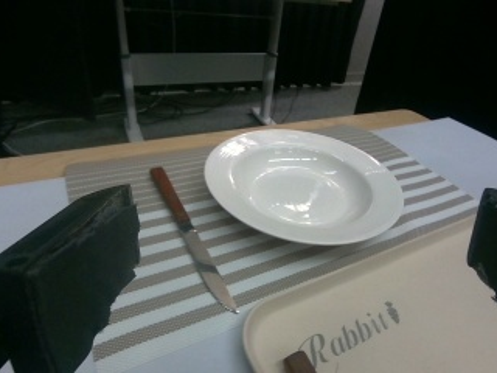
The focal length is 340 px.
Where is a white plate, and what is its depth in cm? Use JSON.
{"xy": [303, 184], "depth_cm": 40.2}
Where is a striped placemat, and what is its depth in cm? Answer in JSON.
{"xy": [168, 264], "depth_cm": 28.5}
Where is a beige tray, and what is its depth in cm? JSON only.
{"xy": [407, 311], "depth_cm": 27.5}
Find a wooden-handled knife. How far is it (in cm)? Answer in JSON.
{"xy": [191, 237], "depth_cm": 31.0}
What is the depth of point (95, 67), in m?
1.825
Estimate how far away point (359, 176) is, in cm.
40.1
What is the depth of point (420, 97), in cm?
129.5
